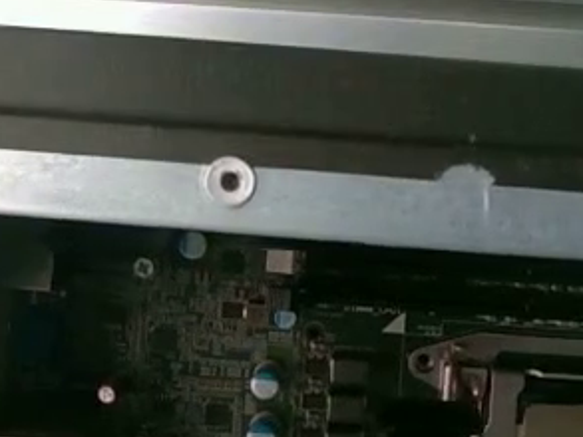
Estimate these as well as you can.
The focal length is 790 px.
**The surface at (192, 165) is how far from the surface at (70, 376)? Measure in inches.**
It's about 7.0 in.

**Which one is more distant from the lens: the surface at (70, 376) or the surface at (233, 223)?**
The surface at (70, 376), I'd say.

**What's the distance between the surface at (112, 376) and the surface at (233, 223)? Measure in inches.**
Estimated: 6.8 in.

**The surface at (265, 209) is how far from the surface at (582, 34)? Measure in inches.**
The distance is about 7.8 in.

